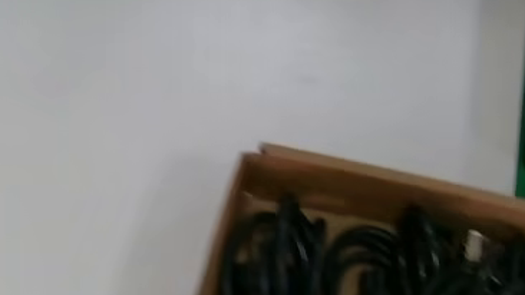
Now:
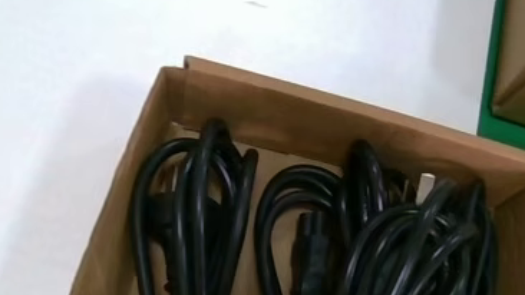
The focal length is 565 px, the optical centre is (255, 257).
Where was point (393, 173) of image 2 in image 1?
[443, 230]
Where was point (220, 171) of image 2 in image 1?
[293, 239]
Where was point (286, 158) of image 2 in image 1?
[347, 219]
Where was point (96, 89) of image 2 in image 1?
[176, 166]
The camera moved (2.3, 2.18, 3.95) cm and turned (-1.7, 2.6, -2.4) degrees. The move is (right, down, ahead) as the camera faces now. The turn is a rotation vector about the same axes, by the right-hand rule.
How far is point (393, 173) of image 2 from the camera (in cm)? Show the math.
Same point in image 1: (443, 230)
Lens distortion: small
Corrected for the turn = (443, 230) rotated by (1.7, -2.6, 2.4) degrees = (417, 221)
Disparity in y = 221 - 173 = 48 px
Pixels from centre = 221 - 257 = -36 px
Depth = (focal length * move down - pixels from centre * move ahead) / disparity = (565 * 2.18 - (-36) * 3.95) / 48 = (1231.7 - (-142.2)) / 48 = 1373.9 / 48 = 28.6 cm
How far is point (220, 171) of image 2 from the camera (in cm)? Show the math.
Same point in image 1: (293, 239)
Lens distortion: small
Corrected for the turn = (293, 239) rotated by (1.7, -2.6, 2.4) degrees = (268, 223)
Disparity in y = 223 - 171 = 52 px
Pixels from centre = 223 - 257 = -34 px
Depth = (focal length * move down - pixels from centre * move ahead) / disparity = (565 * 2.18 - (-34) * 3.95) / 52 = (1231.7 - (-134.3)) / 52 = 1366 / 52 = 26.3 cm
